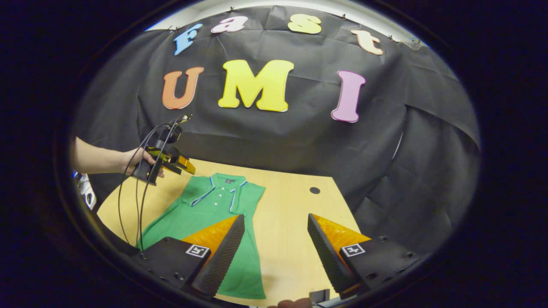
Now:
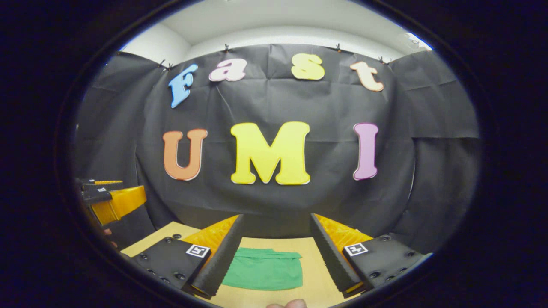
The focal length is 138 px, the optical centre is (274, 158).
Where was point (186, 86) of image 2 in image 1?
[189, 39]
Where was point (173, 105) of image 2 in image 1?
[176, 53]
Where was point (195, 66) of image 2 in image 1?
[200, 25]
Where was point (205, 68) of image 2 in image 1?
[209, 25]
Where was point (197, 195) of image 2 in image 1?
[188, 122]
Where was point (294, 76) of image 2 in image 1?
[289, 29]
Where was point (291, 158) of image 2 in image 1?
[273, 88]
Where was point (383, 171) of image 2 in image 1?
[367, 123]
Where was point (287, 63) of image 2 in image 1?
[285, 19]
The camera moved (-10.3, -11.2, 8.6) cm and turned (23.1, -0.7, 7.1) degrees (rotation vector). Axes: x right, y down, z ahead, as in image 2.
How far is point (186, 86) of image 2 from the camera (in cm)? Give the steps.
Match in image 1: (189, 39)
Lens distortion: too large to triangulate
Depth ≈ 59.2 cm
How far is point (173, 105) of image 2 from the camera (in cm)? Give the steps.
Match in image 1: (176, 53)
Lens distortion: too large to triangulate
Depth ≈ 57.7 cm
